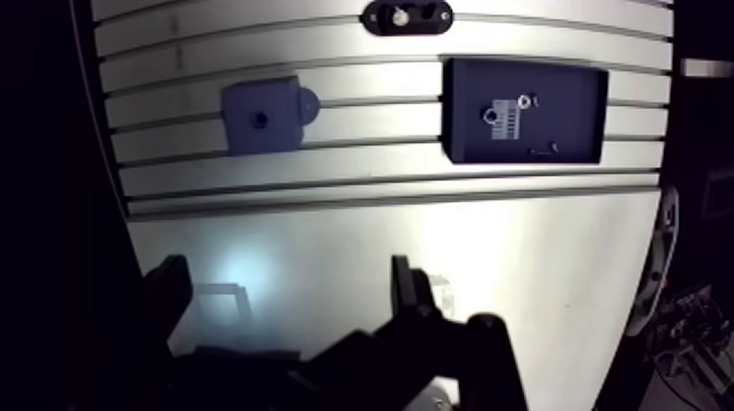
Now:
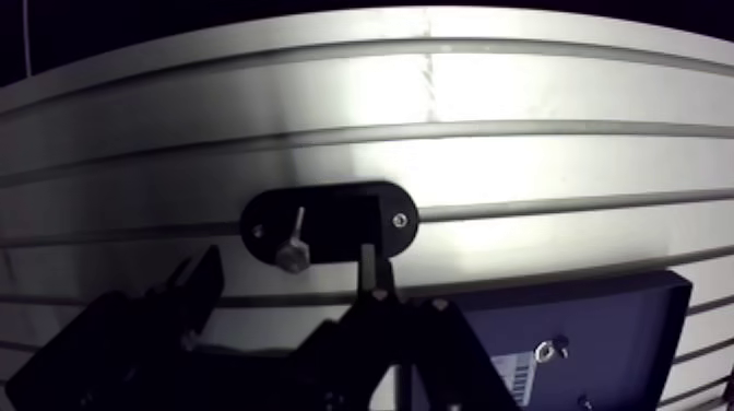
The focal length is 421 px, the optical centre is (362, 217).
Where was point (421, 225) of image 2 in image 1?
[454, 21]
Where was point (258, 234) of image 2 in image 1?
[373, 19]
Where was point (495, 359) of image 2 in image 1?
[495, 101]
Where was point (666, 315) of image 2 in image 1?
[598, 91]
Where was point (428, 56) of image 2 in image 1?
out of view
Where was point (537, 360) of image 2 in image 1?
[520, 106]
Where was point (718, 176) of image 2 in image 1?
[627, 22]
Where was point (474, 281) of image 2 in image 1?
[483, 54]
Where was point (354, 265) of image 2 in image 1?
[421, 39]
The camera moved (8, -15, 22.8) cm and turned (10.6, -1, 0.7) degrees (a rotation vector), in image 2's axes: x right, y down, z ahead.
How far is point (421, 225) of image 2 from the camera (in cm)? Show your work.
Same point in image 1: (454, 21)
Lens distortion: too large to triangulate
Estimated depth ≈ 24.9 cm
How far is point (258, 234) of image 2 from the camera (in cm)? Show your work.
Same point in image 1: (373, 19)
Lens distortion: too large to triangulate
Estimated depth ≈ 24.0 cm
